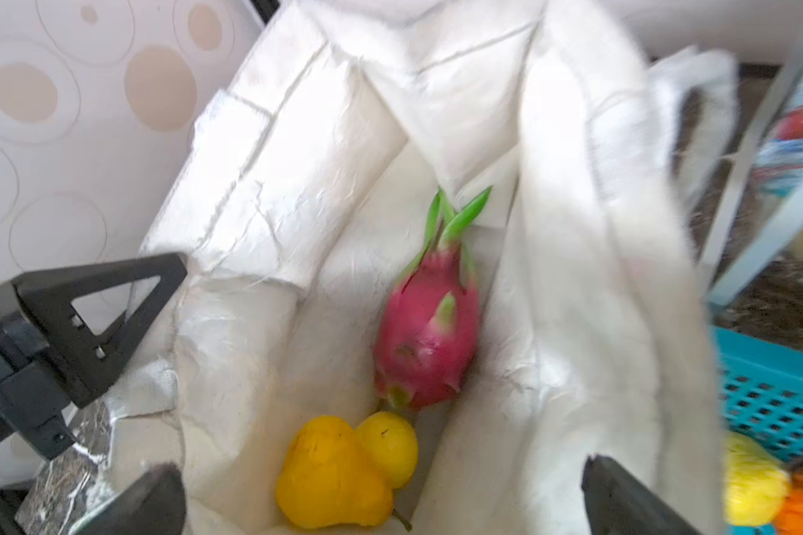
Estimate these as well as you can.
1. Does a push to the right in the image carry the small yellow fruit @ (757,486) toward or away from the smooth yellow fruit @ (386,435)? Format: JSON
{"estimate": "away from"}
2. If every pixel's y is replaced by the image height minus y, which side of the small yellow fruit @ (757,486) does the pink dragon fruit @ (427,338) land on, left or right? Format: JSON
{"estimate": "left"}
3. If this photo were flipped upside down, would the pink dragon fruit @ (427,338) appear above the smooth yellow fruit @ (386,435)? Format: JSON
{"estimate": "no"}
